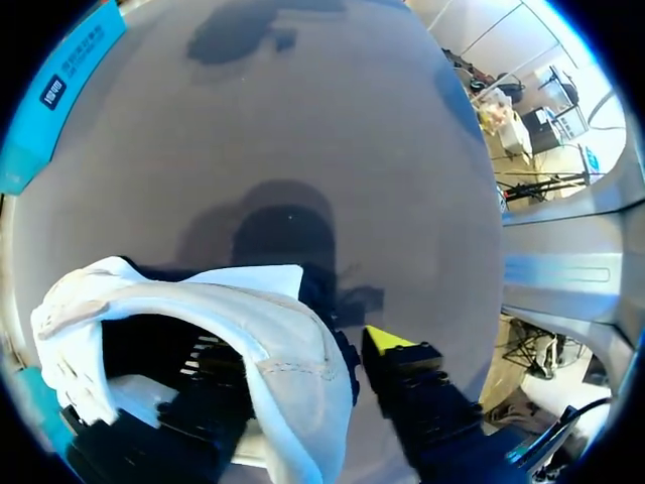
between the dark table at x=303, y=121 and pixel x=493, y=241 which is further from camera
Pixel x=493, y=241.
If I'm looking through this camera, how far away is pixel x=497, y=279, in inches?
About 7.3 in.
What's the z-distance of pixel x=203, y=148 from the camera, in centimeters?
About 13.7 cm.
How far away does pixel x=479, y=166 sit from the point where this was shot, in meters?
About 0.186 m.
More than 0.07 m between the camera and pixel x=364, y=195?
Yep.
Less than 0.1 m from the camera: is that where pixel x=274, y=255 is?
Nope.
